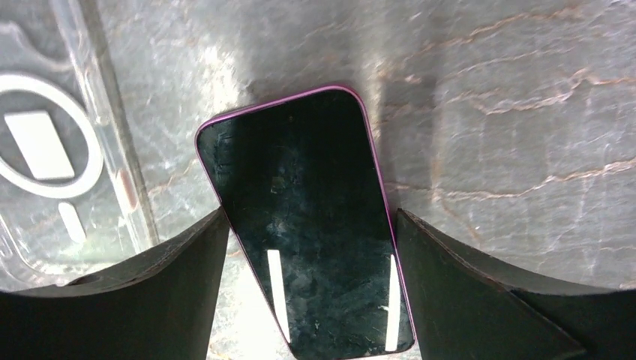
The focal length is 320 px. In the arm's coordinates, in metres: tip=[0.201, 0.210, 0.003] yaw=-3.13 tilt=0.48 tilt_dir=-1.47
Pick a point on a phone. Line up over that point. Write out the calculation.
Phone: pixel (286, 150)
Spot straight below the gripper: (312, 218)
Gap right in the picture: about -0.010 m
Gap up in the picture: about 0.034 m
Picture right, in the arm's axes = (cos(yaw), sin(yaw)) = (cos(-3.13), sin(-3.13)) = (-1.000, -0.012)
Picture up, in the arm's axes = (-sin(yaw), cos(yaw)) = (0.012, -1.000)
Move = gap right * picture right + gap up * picture up = -0.010 * (-1.000, -0.012) + 0.034 * (0.012, -1.000) = (0.010, -0.034) m
Goal = tip + move = (0.201, 0.210) + (0.010, -0.034) = (0.211, 0.176) m
Distance to move = sqrt(0.010^2 + (-0.034)^2) = 0.035 m
Lined up already (within 0.02 m)? 0.035 >= 0.02, so no
